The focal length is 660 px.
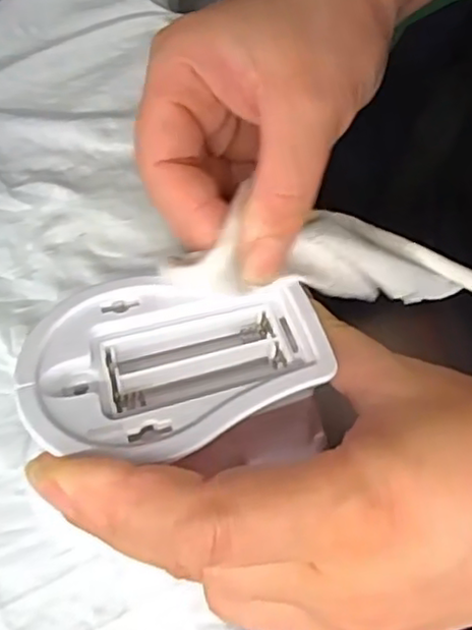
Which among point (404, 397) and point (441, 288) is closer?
point (404, 397)

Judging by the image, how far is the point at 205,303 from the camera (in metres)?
0.225

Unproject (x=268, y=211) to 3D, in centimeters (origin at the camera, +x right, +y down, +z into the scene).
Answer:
(1.0, -3.4, 21.0)

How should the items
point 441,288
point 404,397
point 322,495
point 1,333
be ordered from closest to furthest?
point 322,495 < point 404,397 < point 441,288 < point 1,333

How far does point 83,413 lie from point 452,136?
263 millimetres

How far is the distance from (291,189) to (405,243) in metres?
0.063

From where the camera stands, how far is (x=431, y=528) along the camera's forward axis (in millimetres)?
183

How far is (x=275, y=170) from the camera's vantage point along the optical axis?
20.7 cm

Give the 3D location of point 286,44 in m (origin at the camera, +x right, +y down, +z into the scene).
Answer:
(0.016, -0.087, 0.200)

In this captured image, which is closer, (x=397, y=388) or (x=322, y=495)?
(x=322, y=495)

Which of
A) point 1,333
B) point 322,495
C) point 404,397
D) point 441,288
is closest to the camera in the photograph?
point 322,495

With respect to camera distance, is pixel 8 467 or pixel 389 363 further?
pixel 8 467

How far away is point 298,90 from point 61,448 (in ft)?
0.400

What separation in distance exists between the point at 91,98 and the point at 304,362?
0.166 metres

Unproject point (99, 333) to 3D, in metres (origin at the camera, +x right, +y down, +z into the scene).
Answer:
(-0.041, 0.003, 0.217)

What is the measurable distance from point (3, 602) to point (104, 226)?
0.132m

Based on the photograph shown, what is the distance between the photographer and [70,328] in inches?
8.43

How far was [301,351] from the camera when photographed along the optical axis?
0.219 m

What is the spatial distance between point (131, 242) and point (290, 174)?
0.095 m

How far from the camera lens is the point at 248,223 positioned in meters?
0.212

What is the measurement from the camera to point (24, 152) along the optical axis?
300 millimetres

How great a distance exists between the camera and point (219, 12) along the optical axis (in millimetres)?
207

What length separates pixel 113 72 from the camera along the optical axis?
30.2cm
